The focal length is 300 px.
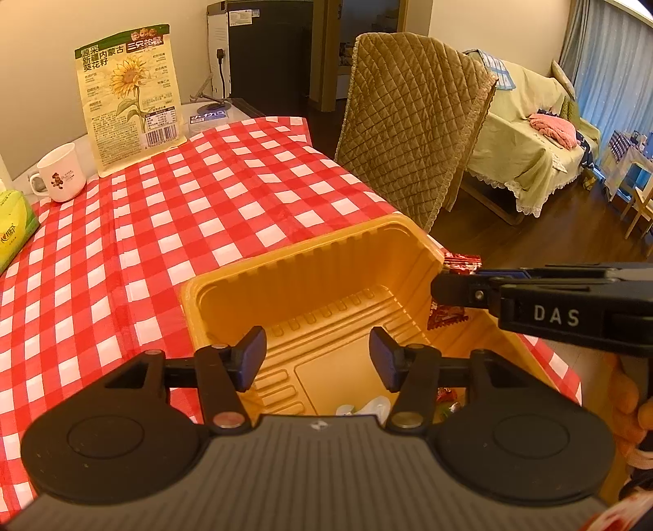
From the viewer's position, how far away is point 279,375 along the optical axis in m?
0.242

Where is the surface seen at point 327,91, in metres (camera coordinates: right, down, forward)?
(0.085, -1.585, 2.586)

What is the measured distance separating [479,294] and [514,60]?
2.946m

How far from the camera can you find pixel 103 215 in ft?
1.214

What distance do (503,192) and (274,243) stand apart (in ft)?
6.364

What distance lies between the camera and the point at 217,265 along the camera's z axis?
0.322m

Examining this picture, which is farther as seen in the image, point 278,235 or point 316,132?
point 316,132

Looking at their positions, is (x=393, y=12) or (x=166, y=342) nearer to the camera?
(x=166, y=342)

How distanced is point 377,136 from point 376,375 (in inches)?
30.32

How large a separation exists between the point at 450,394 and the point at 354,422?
202 millimetres

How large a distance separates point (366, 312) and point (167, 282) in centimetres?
21.0

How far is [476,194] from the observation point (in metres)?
1.777

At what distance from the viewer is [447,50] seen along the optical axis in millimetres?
570

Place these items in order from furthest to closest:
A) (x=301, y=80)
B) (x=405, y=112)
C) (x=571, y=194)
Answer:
(x=571, y=194), (x=301, y=80), (x=405, y=112)

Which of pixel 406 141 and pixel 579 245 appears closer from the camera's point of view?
pixel 406 141

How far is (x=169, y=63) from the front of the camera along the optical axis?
44.4 cm

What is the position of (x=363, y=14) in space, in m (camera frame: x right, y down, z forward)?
(0.524, -2.869, 2.717)

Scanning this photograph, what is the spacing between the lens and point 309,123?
8.131 feet

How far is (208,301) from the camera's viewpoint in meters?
0.224

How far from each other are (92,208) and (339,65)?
9.132ft

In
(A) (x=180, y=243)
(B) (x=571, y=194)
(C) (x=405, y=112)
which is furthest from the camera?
(B) (x=571, y=194)

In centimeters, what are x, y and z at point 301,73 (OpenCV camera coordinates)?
(-6.0, -64.9, 92.9)

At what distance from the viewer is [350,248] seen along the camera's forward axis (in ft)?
0.894
